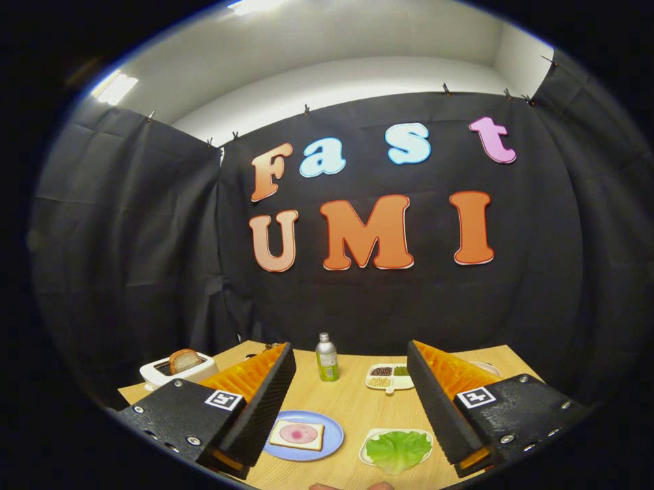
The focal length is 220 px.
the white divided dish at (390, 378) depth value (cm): 53.1
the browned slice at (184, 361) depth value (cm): 41.1
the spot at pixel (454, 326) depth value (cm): 69.7
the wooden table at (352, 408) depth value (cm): 41.9
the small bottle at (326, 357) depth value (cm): 56.8
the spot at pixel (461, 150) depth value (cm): 70.3
